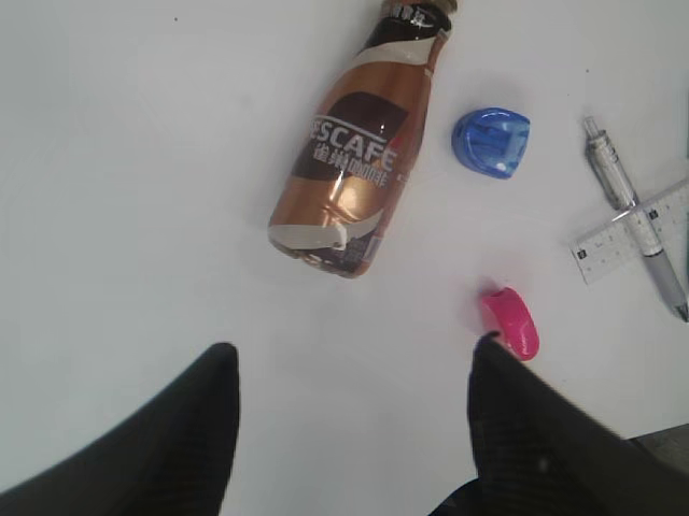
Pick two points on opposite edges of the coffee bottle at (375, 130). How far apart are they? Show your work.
Physical size ≈ 5.3 cm
Edge pixels: (319, 106), (419, 149)
Size in the image = √((419 - 319)² + (149 - 106)²) = 109 px
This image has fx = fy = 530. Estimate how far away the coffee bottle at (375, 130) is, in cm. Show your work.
Depth = focal length · physical size / size in the image = 530 · 5.3 / 109 = 25.8 cm
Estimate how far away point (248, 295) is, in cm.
30.8
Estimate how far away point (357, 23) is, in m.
0.291
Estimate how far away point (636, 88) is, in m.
0.319
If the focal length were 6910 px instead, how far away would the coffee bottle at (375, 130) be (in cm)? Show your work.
Depth = focal length · physical size / size in the image = 6910 · 5.3 / 109 = 336.0 cm
